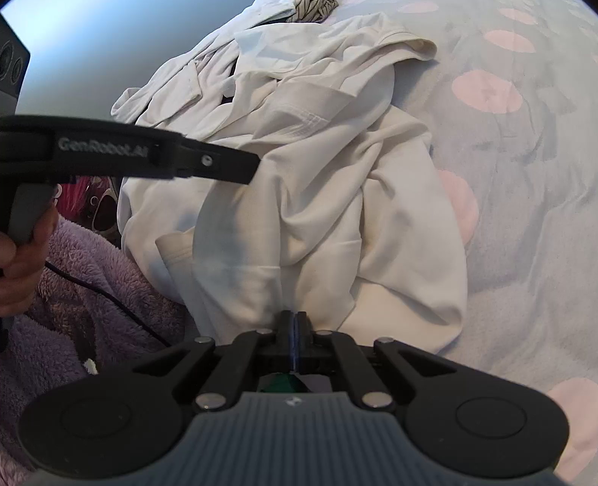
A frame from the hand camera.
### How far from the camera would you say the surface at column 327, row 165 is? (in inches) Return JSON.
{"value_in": 6.1}

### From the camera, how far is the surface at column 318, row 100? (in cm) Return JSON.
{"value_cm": 14.2}

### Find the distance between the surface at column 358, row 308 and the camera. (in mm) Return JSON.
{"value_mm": 140}

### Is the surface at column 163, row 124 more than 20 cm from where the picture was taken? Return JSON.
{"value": true}

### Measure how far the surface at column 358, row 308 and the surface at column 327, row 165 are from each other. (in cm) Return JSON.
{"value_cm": 8.0}

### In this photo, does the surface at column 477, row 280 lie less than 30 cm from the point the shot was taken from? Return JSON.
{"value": true}

